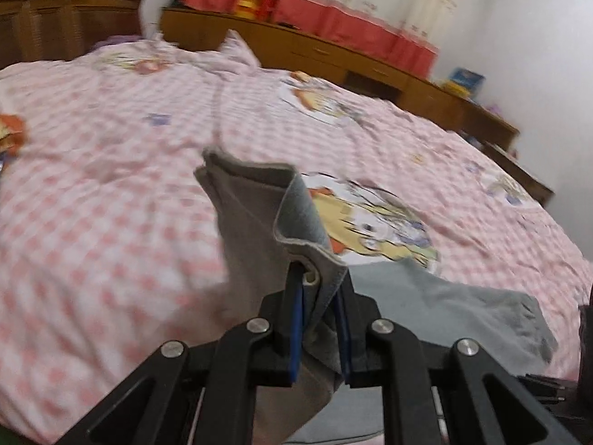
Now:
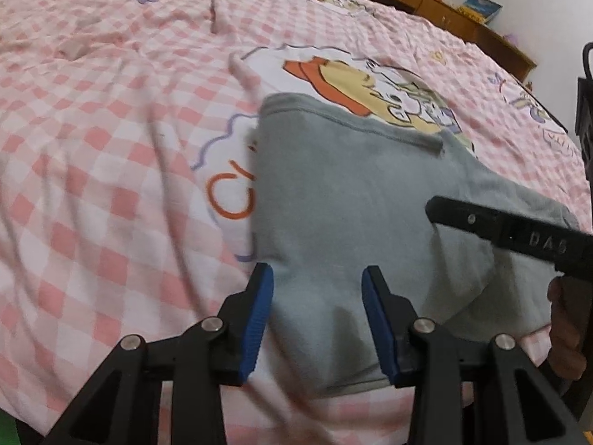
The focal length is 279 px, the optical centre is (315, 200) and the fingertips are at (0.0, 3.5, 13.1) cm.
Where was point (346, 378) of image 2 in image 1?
[318, 437]
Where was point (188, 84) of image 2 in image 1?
[206, 235]
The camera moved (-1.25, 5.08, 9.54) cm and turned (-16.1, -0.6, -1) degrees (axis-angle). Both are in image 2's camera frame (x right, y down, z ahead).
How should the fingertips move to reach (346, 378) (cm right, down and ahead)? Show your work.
Same point in image 1: (318, 437)
Lens distortion: too large to triangulate
Depth by eye: about 11.8 cm
Right of the camera: about 1.5 cm
Down from the camera: about 8.9 cm
Offset = (right, down, depth) - fingertips = (1.5, 8.9, 11.8) - (0.0, 3.5, 13.1) = (1.5, 5.4, -1.3) cm
Would the fingertips close on that exact spot? no
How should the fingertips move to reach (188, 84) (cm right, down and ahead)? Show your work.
Same point in image 1: (206, 235)
Lens distortion: too large to triangulate
Depth by eye: about 20.7 cm
Right of the camera: about -10.9 cm
Down from the camera: about -9.9 cm
Offset = (right, down, depth) - fingertips = (-10.9, -9.9, 20.7) - (0.0, 3.5, 13.1) = (-10.9, -13.4, 7.6) cm
Would the fingertips close on that exact spot? no
